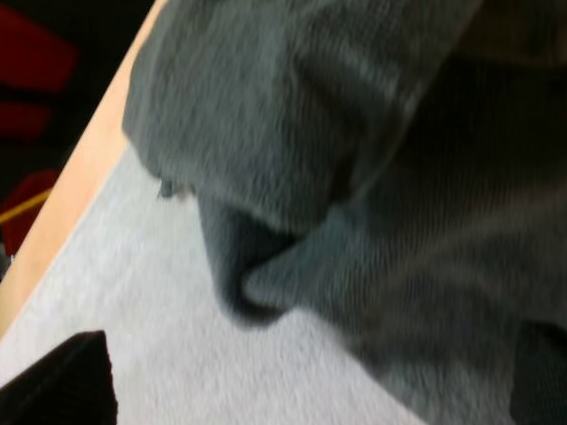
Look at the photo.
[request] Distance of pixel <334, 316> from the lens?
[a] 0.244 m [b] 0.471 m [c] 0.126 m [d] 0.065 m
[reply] [a]
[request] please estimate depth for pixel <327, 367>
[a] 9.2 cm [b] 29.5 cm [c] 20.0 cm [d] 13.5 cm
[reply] [b]
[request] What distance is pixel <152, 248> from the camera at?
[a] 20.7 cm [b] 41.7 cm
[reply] [b]
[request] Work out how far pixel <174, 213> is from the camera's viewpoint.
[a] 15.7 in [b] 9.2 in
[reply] [a]
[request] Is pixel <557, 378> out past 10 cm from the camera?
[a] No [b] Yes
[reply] [a]
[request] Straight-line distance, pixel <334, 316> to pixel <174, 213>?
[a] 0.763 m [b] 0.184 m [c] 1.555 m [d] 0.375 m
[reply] [b]
